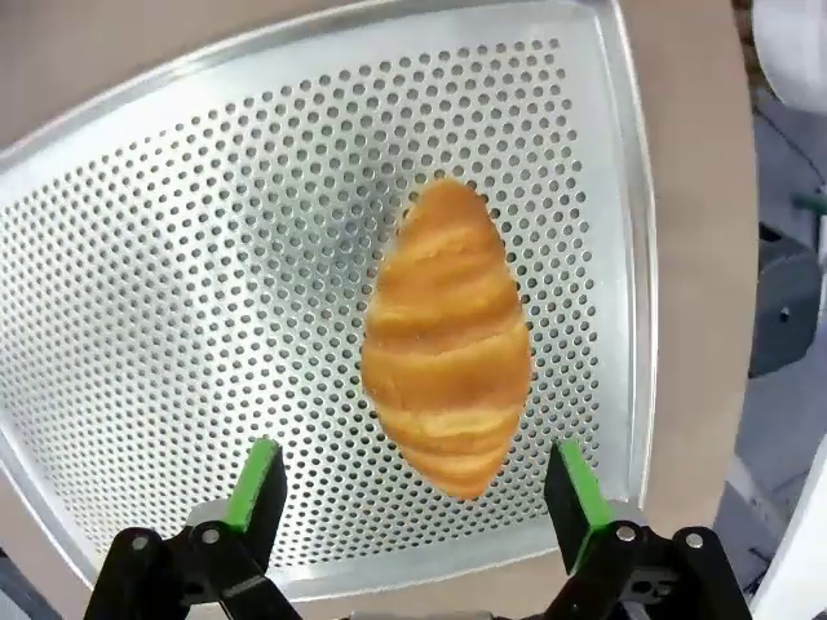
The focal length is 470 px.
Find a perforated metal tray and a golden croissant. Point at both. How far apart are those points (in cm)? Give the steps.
Perforated metal tray: pixel (199, 222), depth ~ 18.5 cm
Golden croissant: pixel (446, 355), depth ~ 16.6 cm
Offset across the image ~ 11.8 cm
Depth offset = 18.5 - 16.6 = 1.9 cm
Total distance = sqrt(offset across the image**2 + depth offset**2) = sqrt(11.8**2 + 1.9**2) = 12.0 cm
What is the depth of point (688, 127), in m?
0.187
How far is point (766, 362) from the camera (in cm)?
80.7
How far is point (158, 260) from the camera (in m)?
0.189
